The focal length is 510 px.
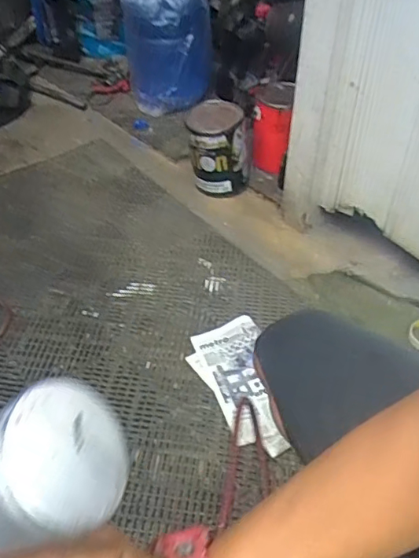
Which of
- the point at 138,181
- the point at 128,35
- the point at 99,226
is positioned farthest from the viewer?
the point at 128,35

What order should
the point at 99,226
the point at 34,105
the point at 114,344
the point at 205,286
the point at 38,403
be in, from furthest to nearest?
the point at 34,105
the point at 99,226
the point at 205,286
the point at 114,344
the point at 38,403

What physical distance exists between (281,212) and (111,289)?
0.517 meters

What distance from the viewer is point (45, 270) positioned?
125.5 cm

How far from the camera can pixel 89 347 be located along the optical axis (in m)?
1.070

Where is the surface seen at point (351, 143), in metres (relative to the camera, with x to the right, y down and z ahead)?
(0.313, -0.298, 1.153)

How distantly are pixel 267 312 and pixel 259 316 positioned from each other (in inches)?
0.93

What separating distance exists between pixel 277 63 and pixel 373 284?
3.004 ft

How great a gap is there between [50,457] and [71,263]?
1.071 m

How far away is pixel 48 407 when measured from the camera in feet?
0.878

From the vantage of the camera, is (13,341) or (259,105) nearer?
(13,341)

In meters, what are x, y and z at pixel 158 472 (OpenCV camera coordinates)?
(-0.089, 0.339, 0.883)

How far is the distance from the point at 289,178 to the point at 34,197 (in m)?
0.721

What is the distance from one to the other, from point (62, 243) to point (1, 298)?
0.786ft

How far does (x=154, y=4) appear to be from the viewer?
5.299ft

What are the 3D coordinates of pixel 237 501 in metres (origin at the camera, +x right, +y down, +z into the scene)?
(0.047, 0.371, 0.843)

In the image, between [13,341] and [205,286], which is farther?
[205,286]

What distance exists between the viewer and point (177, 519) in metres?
0.827

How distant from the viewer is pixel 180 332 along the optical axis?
110.9 cm

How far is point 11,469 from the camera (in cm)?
23.8

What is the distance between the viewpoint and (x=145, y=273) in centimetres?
123.7

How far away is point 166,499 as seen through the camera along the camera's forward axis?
0.850 meters

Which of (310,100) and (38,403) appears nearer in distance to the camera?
(38,403)
